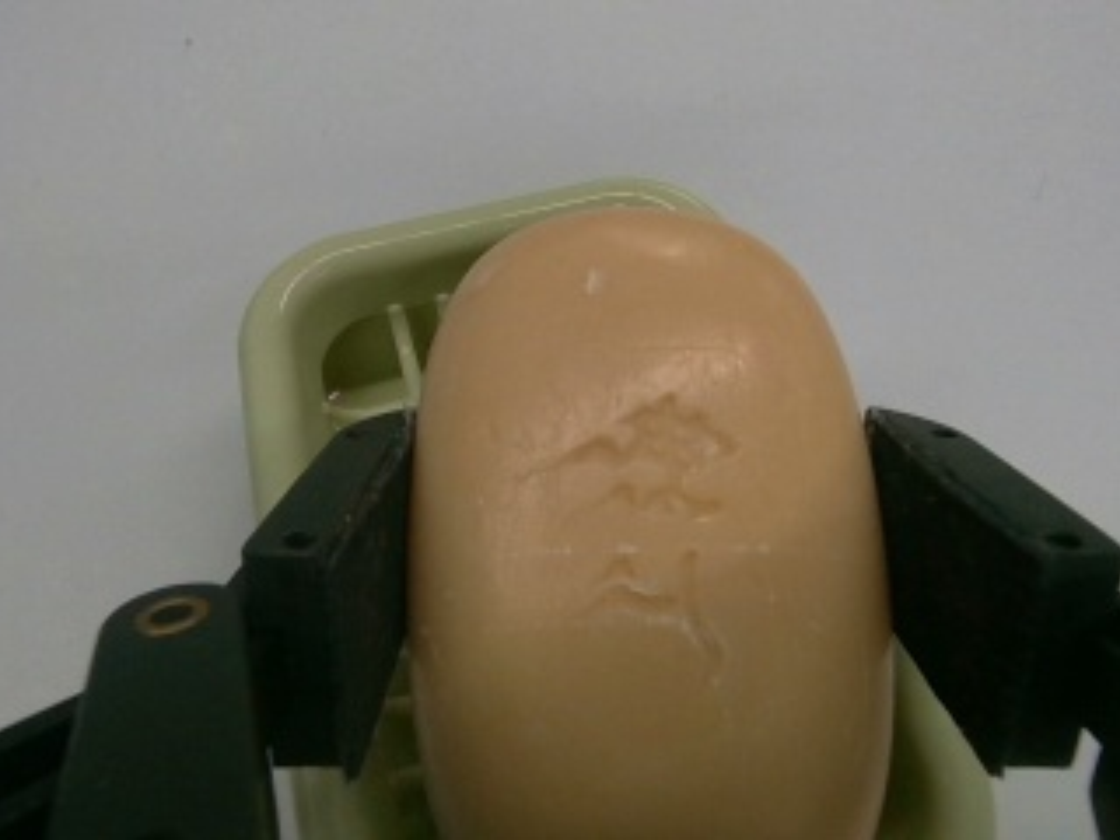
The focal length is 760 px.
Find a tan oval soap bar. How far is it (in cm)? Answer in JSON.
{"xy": [649, 603], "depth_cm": 7.4}
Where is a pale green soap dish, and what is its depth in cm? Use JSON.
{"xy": [344, 306], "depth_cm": 13.1}
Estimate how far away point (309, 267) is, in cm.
12.6
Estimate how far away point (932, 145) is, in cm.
18.3
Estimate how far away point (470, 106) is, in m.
0.187
